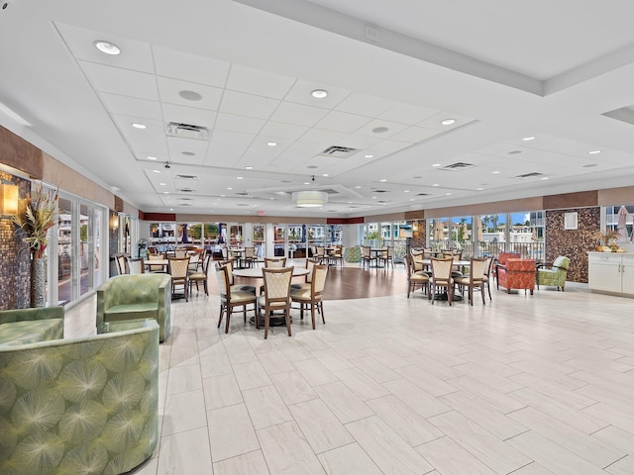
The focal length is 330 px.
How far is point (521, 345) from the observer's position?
4141mm

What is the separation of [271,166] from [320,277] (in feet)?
9.52

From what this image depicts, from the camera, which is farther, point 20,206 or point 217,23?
point 20,206

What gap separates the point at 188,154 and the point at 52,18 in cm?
389

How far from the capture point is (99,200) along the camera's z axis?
7.82 meters

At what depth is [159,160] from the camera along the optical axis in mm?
6375

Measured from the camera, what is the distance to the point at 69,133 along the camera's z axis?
450 centimetres

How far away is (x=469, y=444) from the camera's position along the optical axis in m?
2.19

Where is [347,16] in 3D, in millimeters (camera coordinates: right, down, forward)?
(204, -1492, 2252)

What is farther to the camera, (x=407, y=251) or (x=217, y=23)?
(x=407, y=251)

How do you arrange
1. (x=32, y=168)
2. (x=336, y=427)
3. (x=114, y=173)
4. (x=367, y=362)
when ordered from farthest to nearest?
(x=114, y=173)
(x=32, y=168)
(x=367, y=362)
(x=336, y=427)

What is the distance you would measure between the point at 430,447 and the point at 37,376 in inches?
90.8

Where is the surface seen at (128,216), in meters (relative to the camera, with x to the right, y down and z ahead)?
(-7.14, -0.81, 12.65)

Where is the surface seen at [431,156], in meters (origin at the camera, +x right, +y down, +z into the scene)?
(1.97, -1.39, 5.77)

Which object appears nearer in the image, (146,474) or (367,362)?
(146,474)

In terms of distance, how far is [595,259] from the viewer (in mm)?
8133

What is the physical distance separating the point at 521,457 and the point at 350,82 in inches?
119

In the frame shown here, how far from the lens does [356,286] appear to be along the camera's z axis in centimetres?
922

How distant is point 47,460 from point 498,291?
29.4ft

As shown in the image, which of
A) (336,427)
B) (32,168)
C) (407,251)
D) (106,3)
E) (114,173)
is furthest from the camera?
(407,251)

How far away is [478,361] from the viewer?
362 centimetres

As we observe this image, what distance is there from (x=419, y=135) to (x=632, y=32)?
2.48 m

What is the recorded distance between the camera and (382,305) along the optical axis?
6.65 metres
